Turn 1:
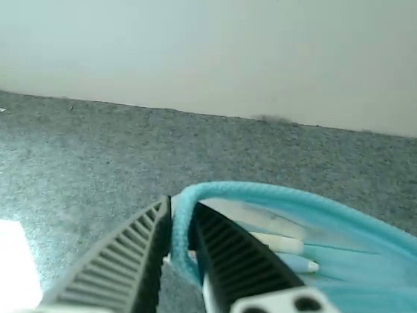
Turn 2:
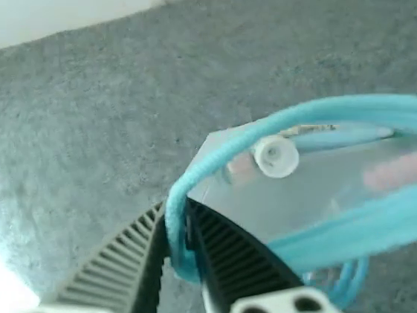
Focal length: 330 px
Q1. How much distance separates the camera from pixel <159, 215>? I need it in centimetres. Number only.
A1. 11.6

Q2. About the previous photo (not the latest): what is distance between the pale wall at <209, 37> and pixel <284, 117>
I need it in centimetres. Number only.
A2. 16.4

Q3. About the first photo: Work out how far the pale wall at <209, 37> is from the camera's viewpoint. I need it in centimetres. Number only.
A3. 44.8

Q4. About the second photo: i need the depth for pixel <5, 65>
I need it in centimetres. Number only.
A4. 40.8

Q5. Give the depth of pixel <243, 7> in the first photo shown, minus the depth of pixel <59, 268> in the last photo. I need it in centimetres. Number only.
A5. 12.4

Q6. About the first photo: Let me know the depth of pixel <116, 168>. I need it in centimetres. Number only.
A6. 41.4

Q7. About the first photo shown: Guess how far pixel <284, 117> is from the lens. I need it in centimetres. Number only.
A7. 50.8

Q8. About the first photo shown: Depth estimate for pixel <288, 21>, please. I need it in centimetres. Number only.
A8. 41.7

